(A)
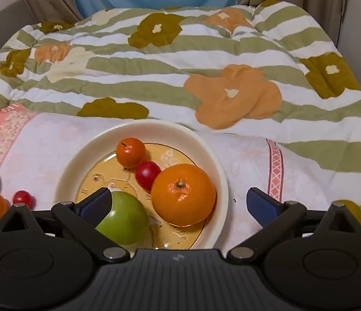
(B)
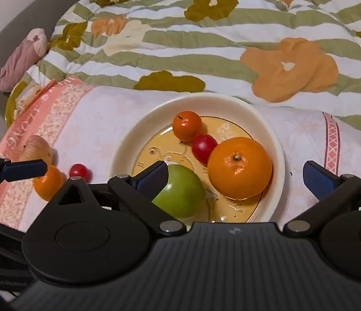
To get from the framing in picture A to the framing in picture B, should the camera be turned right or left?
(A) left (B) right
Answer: (A) left
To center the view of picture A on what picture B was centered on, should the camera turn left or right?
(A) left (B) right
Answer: (A) left
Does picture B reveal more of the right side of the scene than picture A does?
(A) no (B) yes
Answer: (A) no
